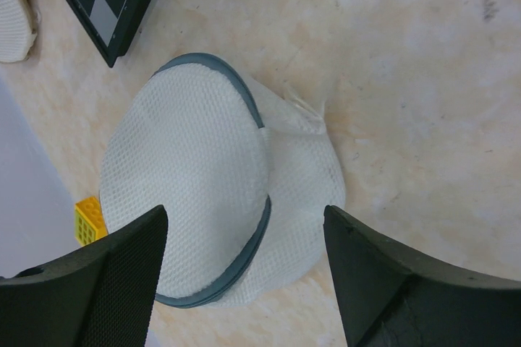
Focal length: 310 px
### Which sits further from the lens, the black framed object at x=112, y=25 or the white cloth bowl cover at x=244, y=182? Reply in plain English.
the black framed object

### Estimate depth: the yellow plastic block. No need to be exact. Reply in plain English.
49 centimetres from the camera.

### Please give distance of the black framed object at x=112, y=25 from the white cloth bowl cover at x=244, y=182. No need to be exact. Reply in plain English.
My estimate is 24 centimetres.

